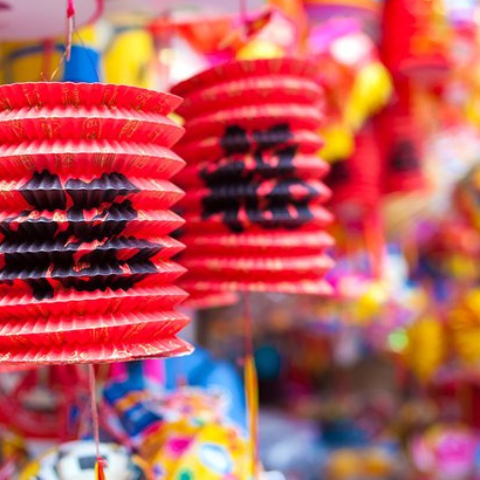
Prompt: How far from the red paper lantern seen at (76, 223) is pixel (131, 187)?
Response: around 4.9 centimeters

Prompt: From where this photo was taken, how far away is the red paper lantern seen at (76, 223)?
Response: around 86.4 centimeters

Prompt: Identify the one closer to the camera: pixel (131, 187) or pixel (248, 107).
Response: pixel (131, 187)

Prompt: Now find how far pixel (134, 256) is from pixel (248, 107).
Response: around 22.7 centimeters

Prompt: What's the camera depth reading for pixel (134, 256)?
Response: around 89.1 centimeters

Prompt: How far does pixel (287, 283) lie from the point of view of this shot?
Response: around 103.0 centimeters

